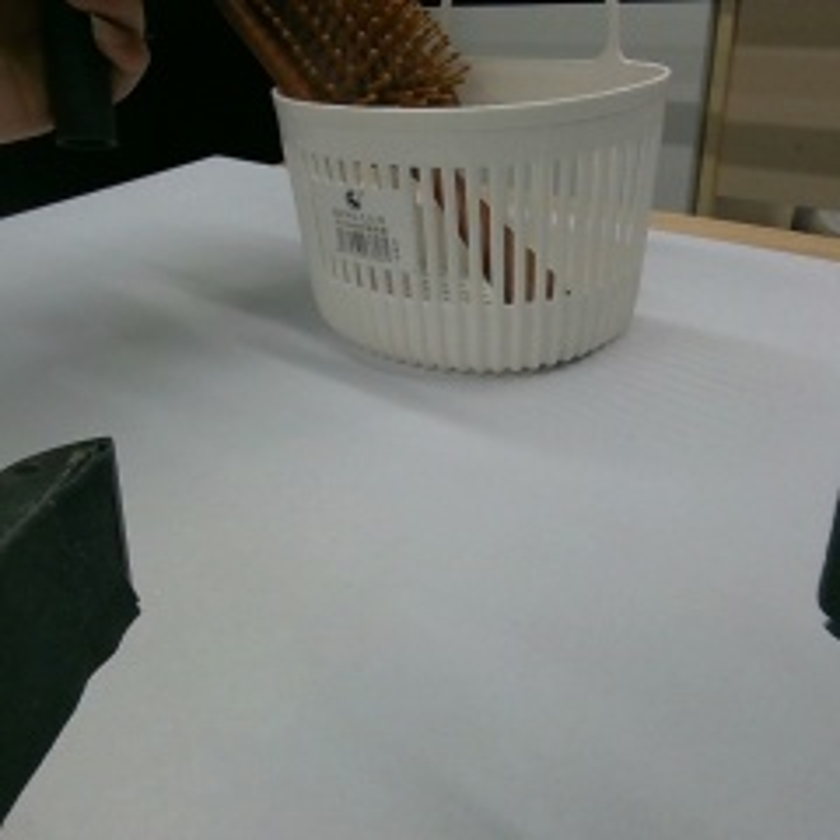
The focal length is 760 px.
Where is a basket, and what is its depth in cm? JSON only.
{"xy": [470, 211], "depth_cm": 26.4}
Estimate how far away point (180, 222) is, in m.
0.52
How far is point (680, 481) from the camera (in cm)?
23.7
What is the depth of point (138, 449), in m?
0.28
